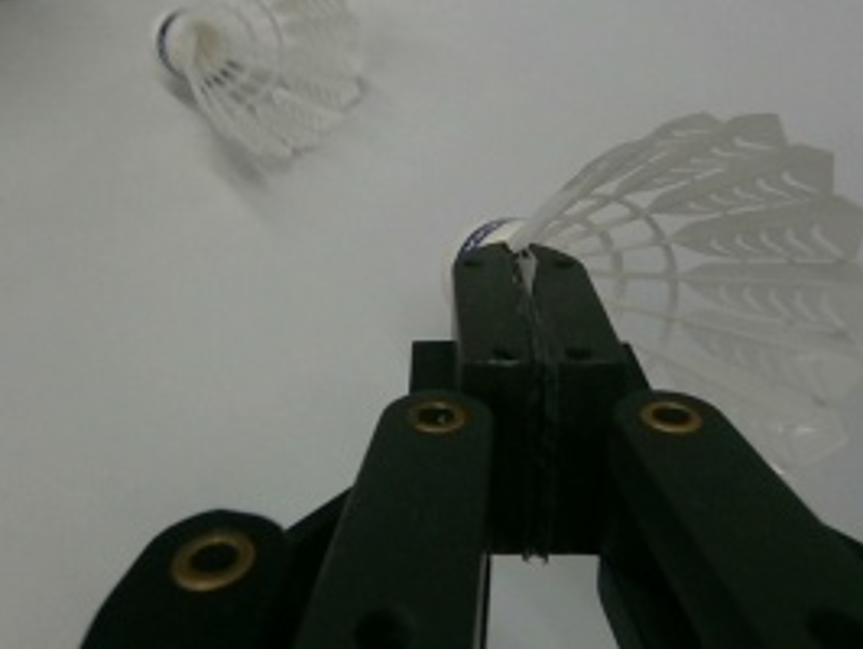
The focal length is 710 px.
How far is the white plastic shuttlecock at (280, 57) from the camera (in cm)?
26.2
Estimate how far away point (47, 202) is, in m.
0.245
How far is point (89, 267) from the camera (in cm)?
22.6
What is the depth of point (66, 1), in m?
0.315
